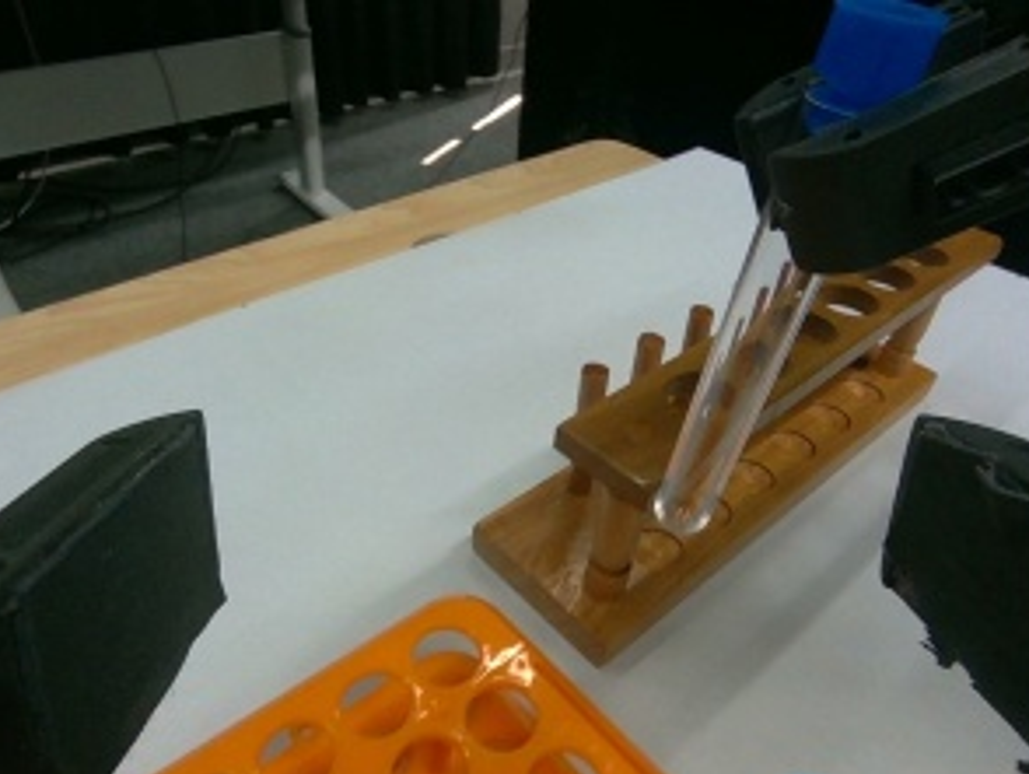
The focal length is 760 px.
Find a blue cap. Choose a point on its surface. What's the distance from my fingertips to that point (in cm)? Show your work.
Where the fingertips would meet: pixel (545, 472), depth ≈ 11.4 cm
Blue cap: pixel (890, 47), depth ≈ 11.2 cm
Ahead = object depth - fingertip depth = 11.2 - 11.4 = -0.2 cm
Right of the fingertips ≈ 5.1 cm
Down from the fingertips ≈ -6.3 cm
Straight-line distance = sqrt(ahead^2 + right^2 + down^2) = sqrt((-0.2)^2 + 5.1^2 + (-6.3)^2) = 8.1 cm
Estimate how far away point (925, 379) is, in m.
0.364
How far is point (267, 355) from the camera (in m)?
0.382
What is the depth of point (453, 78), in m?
2.595
